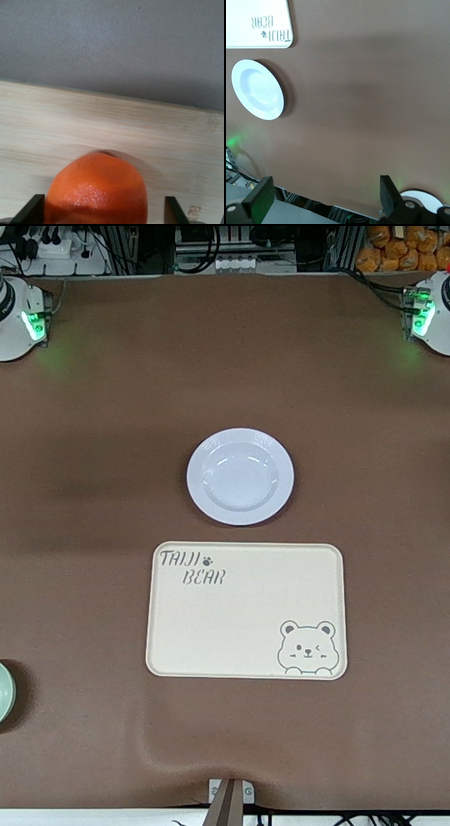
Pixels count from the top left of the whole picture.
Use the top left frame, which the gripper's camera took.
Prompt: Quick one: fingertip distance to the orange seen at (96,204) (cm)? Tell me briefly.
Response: Measured from the fingertips, the orange seen at (96,204) is 4.4 centimeters away.

